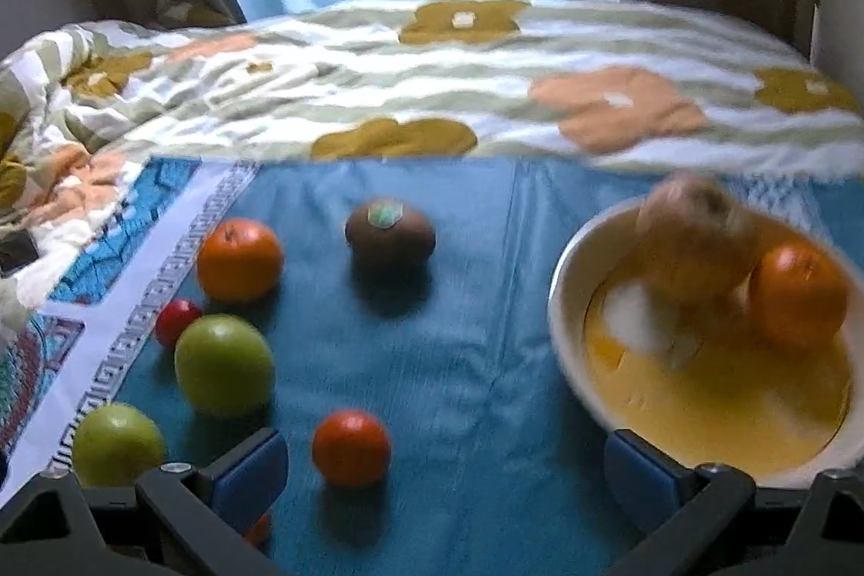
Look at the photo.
In reality, the kiwi is 2.2in wide.
Taking depth into account, the kiwi at pixel 386,233 and the orange at pixel 240,260 are 3.6in apart.
From where the picture was taken, the orange at pixel 240,260 is about 12.9in away.
